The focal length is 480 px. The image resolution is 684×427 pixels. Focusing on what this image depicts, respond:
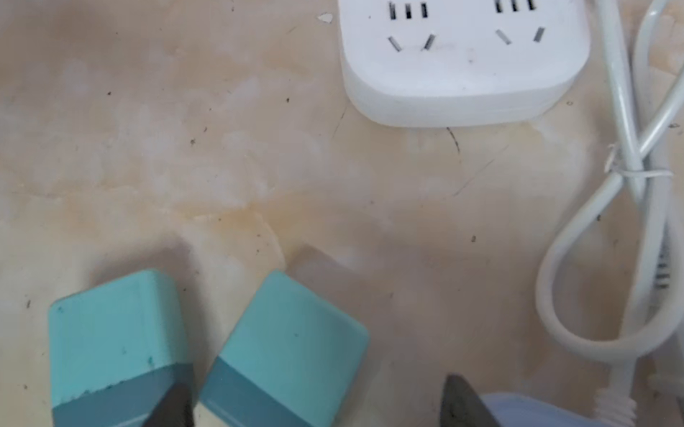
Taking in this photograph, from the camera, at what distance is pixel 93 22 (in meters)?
0.224

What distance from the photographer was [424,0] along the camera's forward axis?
190mm

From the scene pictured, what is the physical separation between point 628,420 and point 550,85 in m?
0.105

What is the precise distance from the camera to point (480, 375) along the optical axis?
0.186 m

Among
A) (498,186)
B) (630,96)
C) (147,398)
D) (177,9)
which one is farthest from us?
(177,9)

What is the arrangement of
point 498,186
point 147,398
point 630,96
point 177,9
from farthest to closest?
point 177,9 → point 498,186 → point 630,96 → point 147,398

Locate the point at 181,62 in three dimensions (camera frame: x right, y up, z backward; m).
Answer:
(-0.077, 0.068, -0.218)

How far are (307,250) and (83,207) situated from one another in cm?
9.8

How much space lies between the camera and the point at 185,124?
0.210m

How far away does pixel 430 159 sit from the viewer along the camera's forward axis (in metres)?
0.205

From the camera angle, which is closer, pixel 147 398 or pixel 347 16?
pixel 147 398

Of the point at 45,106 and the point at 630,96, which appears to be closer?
the point at 630,96

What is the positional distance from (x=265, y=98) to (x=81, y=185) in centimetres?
8.8

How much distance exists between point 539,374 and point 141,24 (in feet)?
0.730

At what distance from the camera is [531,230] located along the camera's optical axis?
198 millimetres

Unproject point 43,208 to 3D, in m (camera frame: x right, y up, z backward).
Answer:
(-0.129, 0.003, -0.202)

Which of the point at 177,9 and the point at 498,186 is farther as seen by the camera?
the point at 177,9

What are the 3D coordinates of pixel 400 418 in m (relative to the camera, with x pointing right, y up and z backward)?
(0.020, -0.065, -0.183)

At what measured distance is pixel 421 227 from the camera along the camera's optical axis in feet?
0.652

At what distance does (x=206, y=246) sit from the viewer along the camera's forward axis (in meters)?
0.198

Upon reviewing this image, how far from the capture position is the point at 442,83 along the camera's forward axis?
0.593 feet

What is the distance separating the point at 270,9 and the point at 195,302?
0.432 ft
